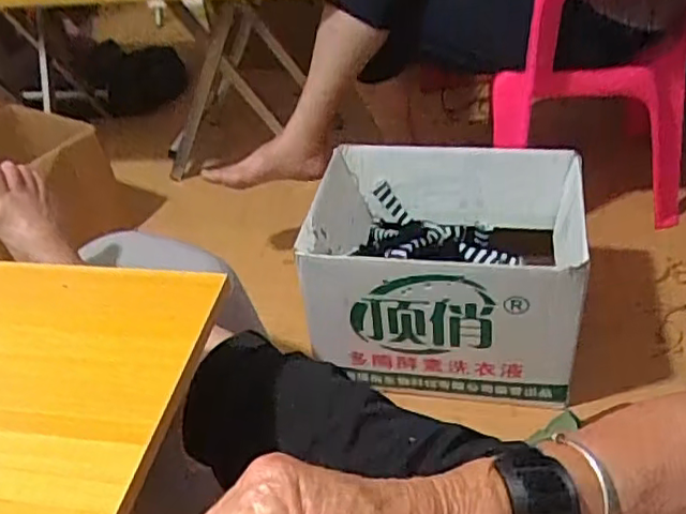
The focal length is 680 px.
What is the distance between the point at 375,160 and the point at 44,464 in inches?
27.00

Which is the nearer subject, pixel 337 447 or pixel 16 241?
pixel 337 447

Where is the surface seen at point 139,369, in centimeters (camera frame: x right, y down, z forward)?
(-14.2, 7.9, 47.3)

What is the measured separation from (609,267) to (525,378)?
0.30 meters

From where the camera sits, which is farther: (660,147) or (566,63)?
(660,147)

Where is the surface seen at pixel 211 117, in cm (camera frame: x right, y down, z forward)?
(-30.4, -32.4, 156.6)

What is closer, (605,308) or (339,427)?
(339,427)

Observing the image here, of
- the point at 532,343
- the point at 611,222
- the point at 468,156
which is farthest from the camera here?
the point at 611,222

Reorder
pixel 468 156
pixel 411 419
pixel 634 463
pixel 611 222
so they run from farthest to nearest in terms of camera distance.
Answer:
pixel 611 222, pixel 468 156, pixel 411 419, pixel 634 463

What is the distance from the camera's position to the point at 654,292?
1.08 m

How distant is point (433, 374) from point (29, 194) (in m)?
0.57

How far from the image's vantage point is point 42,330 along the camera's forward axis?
1.684 feet

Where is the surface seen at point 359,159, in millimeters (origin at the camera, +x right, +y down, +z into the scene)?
(25, -147, 1011)

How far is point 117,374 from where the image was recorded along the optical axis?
0.47 metres

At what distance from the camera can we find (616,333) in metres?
1.06

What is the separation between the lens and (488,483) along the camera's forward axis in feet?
0.98

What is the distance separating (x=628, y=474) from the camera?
0.32 metres

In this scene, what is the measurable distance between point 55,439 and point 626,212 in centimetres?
99.9

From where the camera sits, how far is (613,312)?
1.07m

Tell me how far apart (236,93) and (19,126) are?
0.42m

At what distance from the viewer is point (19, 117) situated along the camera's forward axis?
1.27 meters

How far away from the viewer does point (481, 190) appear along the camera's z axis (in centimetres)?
107.4

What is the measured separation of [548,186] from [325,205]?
1.083 ft
